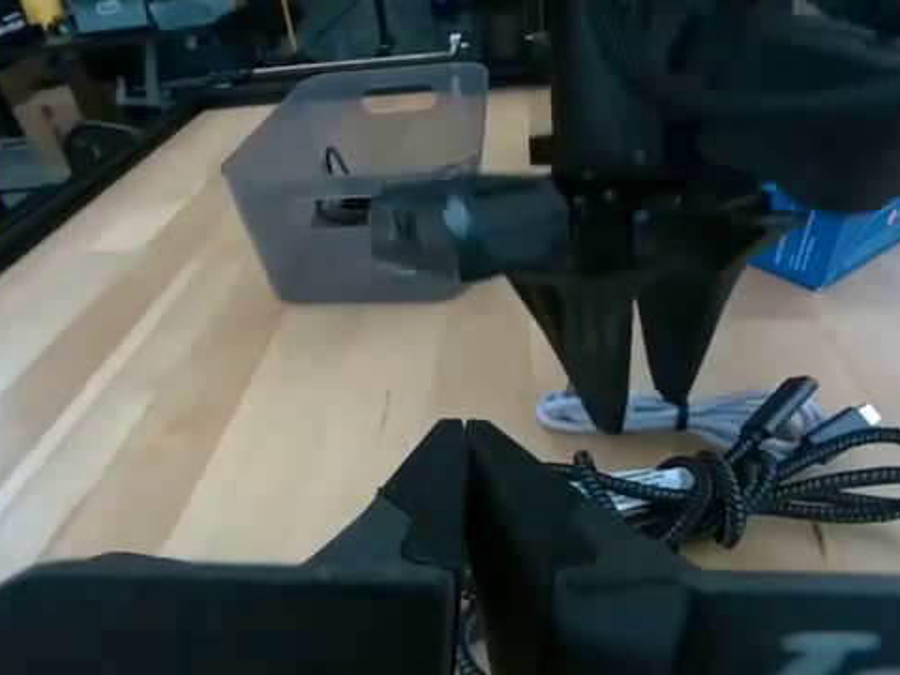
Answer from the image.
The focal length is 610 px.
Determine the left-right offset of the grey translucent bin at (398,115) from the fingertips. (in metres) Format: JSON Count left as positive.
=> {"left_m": 0.018}
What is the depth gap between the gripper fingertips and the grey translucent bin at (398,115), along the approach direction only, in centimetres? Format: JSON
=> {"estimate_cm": 39.3}
